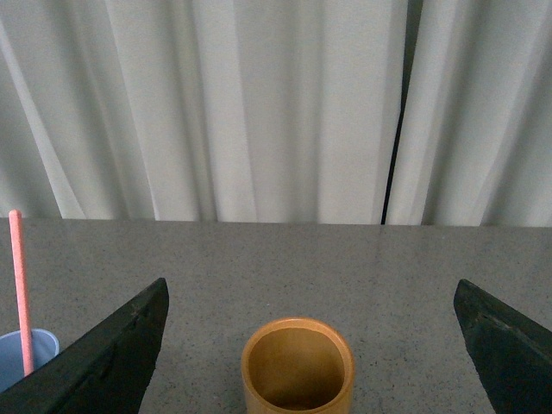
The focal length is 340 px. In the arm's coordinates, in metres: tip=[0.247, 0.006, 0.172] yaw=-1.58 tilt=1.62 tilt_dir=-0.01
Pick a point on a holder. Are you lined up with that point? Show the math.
Holder: pixel (297, 366)
Going straight down, the gripper lands: below the image
Gap right in the image ≈ 0.004 m
Gap up in the image ≈ 0.127 m
Image right, in the arm's axes = (cos(yaw), sin(yaw)) = (cos(-1.58), sin(-1.58)) = (-0.009, -1.000)
Image up, in the arm's axes = (-sin(yaw), cos(yaw)) = (1.000, -0.009)
Move = gap right · image right + gap up · image up = 0.004 · (-0.009, -1.000) + 0.127 · (1.000, -0.009) = (0.127, -0.005) m
Target = tip + move = (0.247, 0.006) + (0.127, -0.005) = (0.374, 0.001) m
Distance to move = √(0.127² + (-0.005)²) = 0.127 m
Lined up (within 0.02 m)? 0.127 ≥ 0.02, so no
